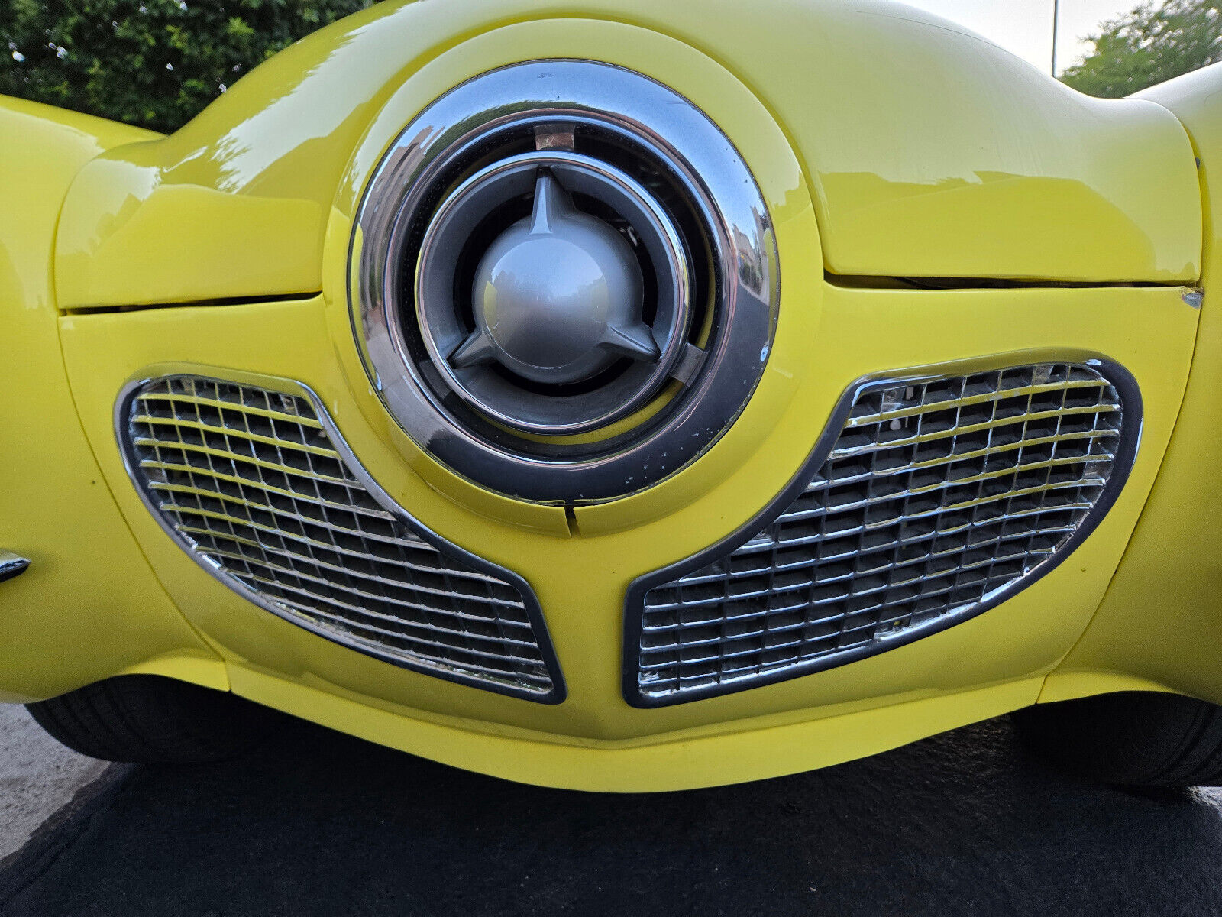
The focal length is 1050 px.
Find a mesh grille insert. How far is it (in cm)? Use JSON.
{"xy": [896, 527], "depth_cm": 90.6}
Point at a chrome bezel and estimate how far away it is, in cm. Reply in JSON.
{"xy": [808, 474], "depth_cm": 86.4}
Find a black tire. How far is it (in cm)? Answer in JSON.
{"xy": [156, 721], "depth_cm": 132.4}
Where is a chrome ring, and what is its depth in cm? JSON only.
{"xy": [722, 254], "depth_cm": 81.3}
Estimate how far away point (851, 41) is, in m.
0.870
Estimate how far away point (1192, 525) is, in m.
0.944
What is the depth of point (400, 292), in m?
0.848
